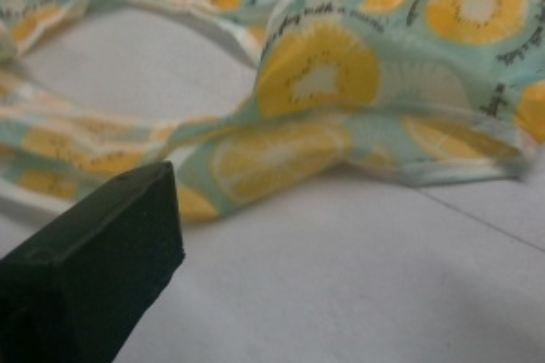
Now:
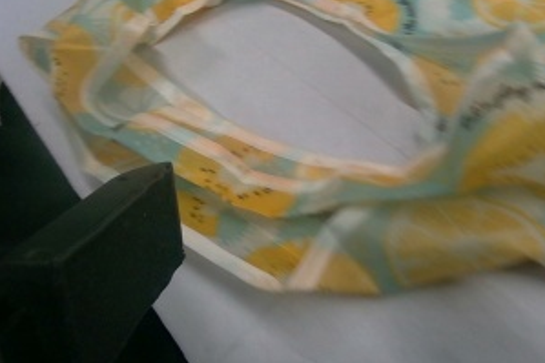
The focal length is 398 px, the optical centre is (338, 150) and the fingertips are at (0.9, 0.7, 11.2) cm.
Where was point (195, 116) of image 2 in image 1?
[54, 107]
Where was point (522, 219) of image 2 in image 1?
[324, 127]
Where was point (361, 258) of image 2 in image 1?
[195, 185]
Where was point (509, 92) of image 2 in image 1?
[287, 21]
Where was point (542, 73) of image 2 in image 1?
[312, 1]
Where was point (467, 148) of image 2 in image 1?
[260, 73]
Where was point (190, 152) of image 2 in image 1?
[39, 130]
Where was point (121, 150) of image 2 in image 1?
out of view
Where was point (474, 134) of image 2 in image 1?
[264, 60]
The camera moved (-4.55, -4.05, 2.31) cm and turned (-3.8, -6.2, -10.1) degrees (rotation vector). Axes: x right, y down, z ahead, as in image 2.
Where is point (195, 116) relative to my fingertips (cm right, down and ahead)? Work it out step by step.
Same point in image 1: (54, 107)
Lens distortion: small
Corrected for the turn = (54, 107) rotated by (3.8, 6.2, 10.1) degrees = (124, 41)
Disparity in y = 41 - 116 = -75 px
Pixels from centre = 41 - 150 = -109 px
Depth = (focal length · move down - pixels from centre · move ahead) / disparity = (398 · (-4.05) - (-109) · 2.31) / (-75) = (-1611.9 - (-251.79)) / (-75) = -1360.11 / (-75) = 18.1 cm
Right of the camera = (x - centre x) · depth / focal length = (195 - 338) · 18.1 / 398 = -6.5 cm
Down from the camera = (y - centre y) · depth / focal length = (116 - 150) · 18.1 / 398 = -1.5 cm
From the fingertips = (right, down, depth) - fingertips = (-6.5, -1.5, 18.1) - (0.9, 0.7, 11.2) = (-7.4, -2.2, 6.9) cm
Would closing now pinch that exact spot? no
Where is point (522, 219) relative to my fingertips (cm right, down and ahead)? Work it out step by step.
Same point in image 1: (324, 127)
Lens distortion: small
Corrected for the turn = (324, 127) rotated by (3.8, 6.2, 10.1) degrees = (374, 102)
Disparity in x = 374 - 522 = -148 px
Pixels from centre = 374 - 338 = 36 px
Depth = (focal length · move right - pixels from centre · move ahead) / disparity = (398 · (-4.55) - 36 · 2.31) / (-148) = (-1810.9 - 83.16) / (-148) = -1894.06 / (-148) = 12.8 cm
Right of the camera = (x - centre x) · depth / focal length = (522 - 338) · 12.8 / 398 = 5.9 cm
Down from the camera = (y - centre y) · depth / focal length = (219 - 150) · 12.8 / 398 = 2.2 cm
From the fingertips = (right, down, depth) - fingertips = (5.9, 2.2, 12.8) - (0.9, 0.7, 11.2) = (5.0, 1.5, 1.6) cm
Would closing now pinch that exact spot? no
